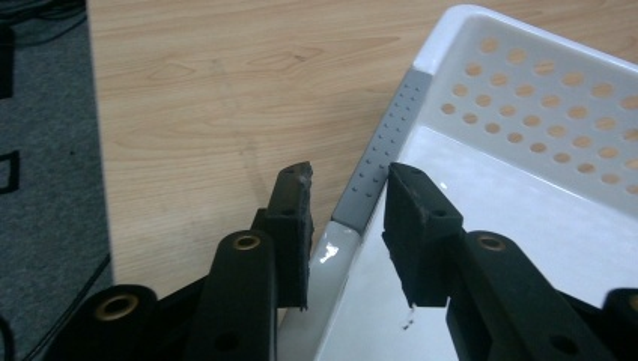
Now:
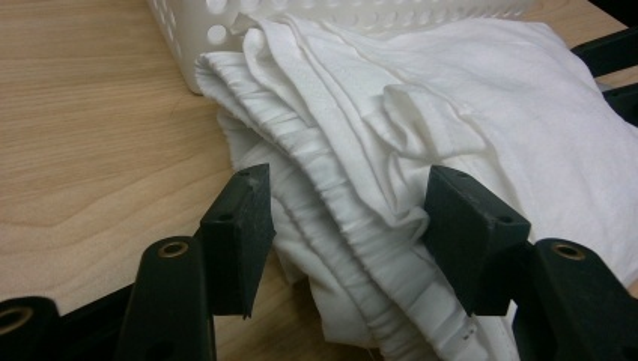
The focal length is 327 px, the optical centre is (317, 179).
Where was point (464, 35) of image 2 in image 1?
out of view
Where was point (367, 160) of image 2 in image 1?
out of view
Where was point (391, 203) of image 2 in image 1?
out of view
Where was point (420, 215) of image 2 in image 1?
moved
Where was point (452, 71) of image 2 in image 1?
out of view
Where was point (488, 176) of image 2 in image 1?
out of view
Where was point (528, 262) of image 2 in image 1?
on the gripper
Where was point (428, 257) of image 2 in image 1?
moved
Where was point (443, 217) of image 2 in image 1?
on the gripper
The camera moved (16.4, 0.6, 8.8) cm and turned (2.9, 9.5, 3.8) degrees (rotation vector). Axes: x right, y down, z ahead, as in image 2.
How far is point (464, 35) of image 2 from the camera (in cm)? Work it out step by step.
Same point in image 1: out of view, so can't triangulate
Depth ≈ 19.9 cm
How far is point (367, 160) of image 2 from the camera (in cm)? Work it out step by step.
Same point in image 1: out of view, so can't triangulate
Depth ≈ 10.4 cm
